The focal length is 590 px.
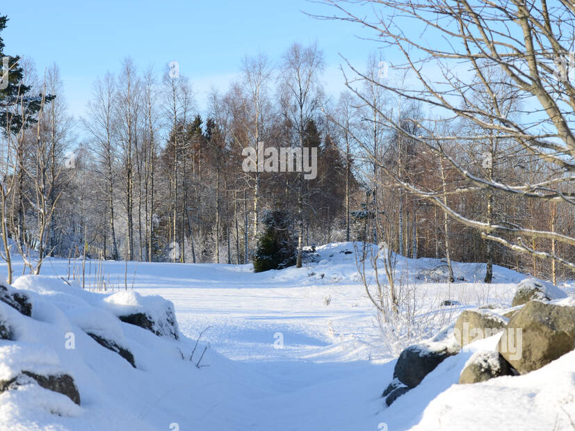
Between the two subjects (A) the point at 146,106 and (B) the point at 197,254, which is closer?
(A) the point at 146,106

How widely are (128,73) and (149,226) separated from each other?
274 inches

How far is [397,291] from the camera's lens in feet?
33.6

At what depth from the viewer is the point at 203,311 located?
35.8ft

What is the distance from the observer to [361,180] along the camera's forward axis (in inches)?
890

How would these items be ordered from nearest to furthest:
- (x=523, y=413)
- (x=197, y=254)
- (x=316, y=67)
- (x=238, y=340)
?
1. (x=523, y=413)
2. (x=238, y=340)
3. (x=316, y=67)
4. (x=197, y=254)

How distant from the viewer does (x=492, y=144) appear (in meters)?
4.41

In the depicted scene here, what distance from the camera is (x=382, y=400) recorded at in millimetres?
4981

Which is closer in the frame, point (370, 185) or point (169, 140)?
point (370, 185)

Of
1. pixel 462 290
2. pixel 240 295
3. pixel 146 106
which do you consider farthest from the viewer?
pixel 146 106

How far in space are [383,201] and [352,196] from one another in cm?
2502

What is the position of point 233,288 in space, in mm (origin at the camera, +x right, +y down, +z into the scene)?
(-1514, 2044, 16834)

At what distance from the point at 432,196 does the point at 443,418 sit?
1.24 metres

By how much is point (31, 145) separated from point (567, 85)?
2619cm

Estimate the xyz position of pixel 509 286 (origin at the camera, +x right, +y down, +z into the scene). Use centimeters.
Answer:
(501, 160, 1353)

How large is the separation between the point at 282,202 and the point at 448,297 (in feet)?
45.3

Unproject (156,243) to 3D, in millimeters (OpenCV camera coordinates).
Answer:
(-7465, 1587, 33703)

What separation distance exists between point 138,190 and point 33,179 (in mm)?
22451

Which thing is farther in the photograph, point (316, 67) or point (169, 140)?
point (169, 140)

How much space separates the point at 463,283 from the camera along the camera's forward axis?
14.3m

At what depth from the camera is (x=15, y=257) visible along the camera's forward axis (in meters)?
21.1

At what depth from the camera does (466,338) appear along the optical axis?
4806mm

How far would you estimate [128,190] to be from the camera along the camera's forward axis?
2534cm
